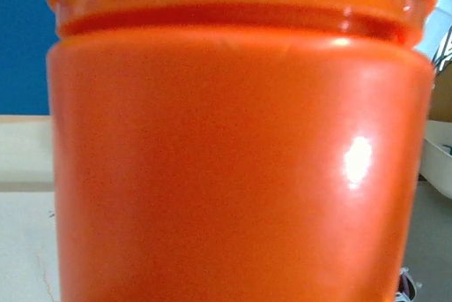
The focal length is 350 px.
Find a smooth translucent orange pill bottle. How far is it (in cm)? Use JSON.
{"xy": [240, 113], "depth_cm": 4.3}
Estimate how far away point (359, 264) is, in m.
0.050
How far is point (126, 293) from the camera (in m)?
0.050
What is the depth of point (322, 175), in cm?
4.6
